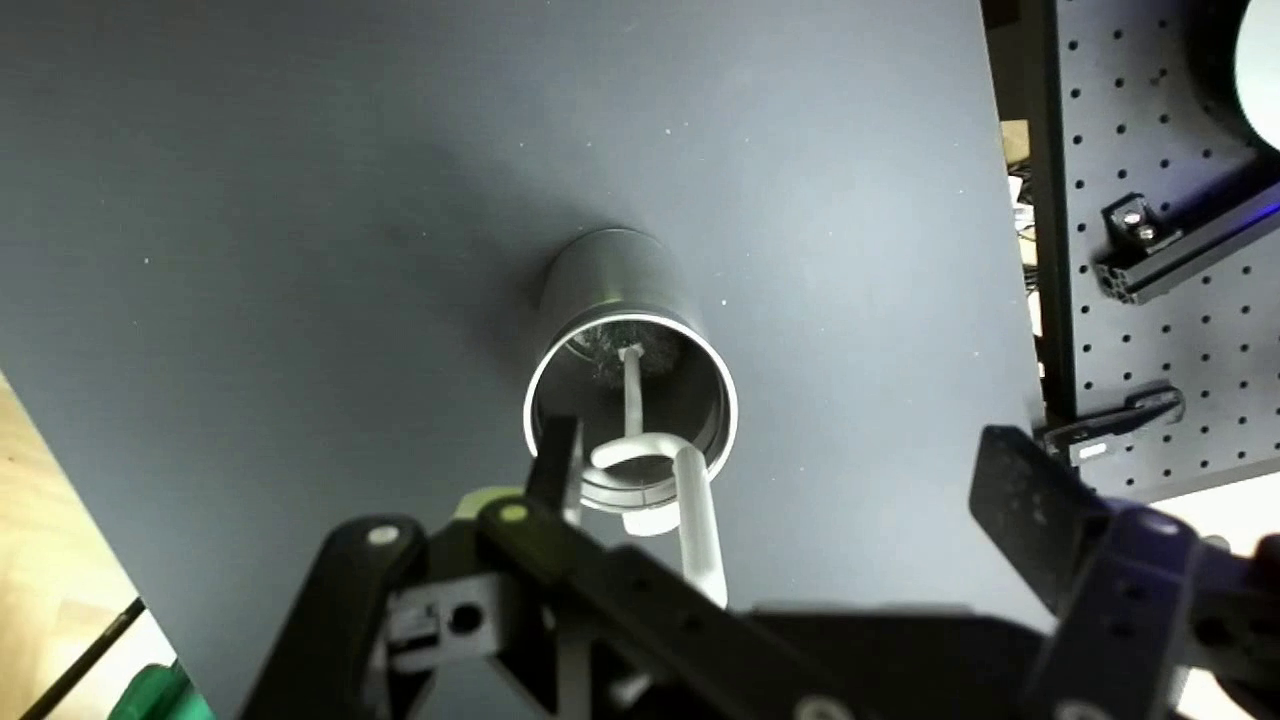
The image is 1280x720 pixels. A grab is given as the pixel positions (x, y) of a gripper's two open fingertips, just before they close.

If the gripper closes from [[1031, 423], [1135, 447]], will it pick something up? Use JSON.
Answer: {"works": true}

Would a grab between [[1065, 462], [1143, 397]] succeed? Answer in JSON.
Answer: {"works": false, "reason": "slips"}

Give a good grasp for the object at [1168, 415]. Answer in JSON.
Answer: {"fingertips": [[1101, 467], [1107, 391]]}

